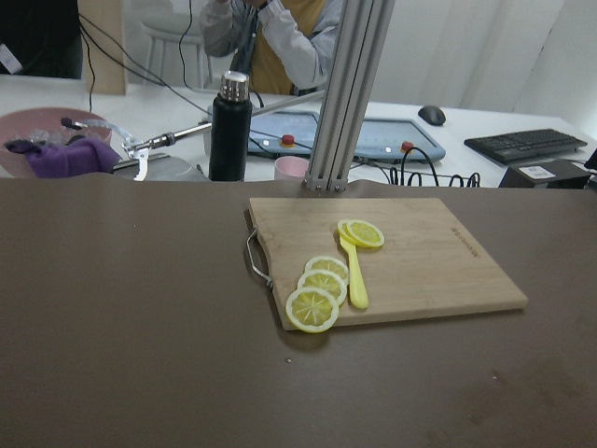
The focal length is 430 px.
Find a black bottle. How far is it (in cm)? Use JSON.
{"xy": [233, 107], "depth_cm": 76.0}
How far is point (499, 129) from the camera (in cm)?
143.2
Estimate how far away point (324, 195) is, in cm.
69.7
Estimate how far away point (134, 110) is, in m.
1.088
